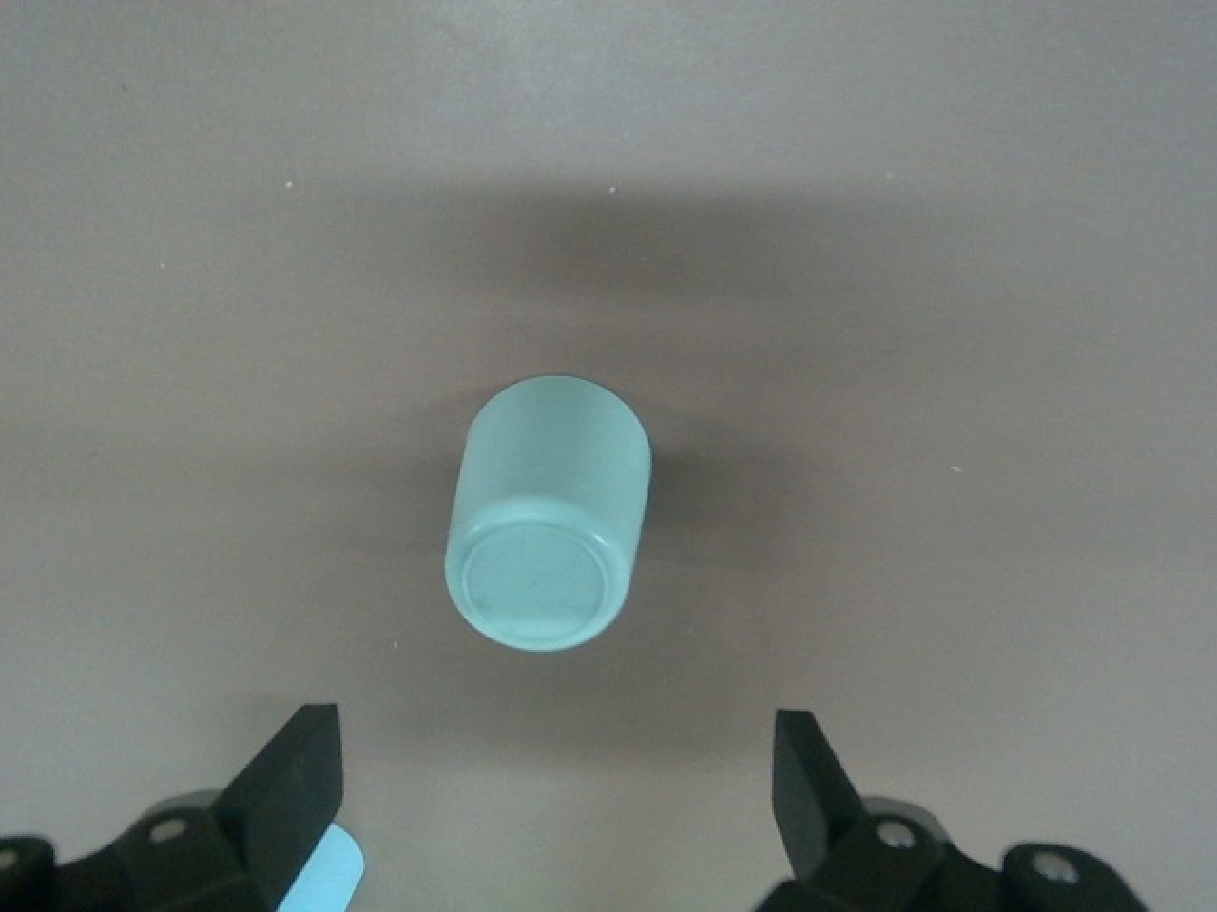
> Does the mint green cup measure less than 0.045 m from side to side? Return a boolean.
false
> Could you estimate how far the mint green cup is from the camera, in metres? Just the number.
0.230
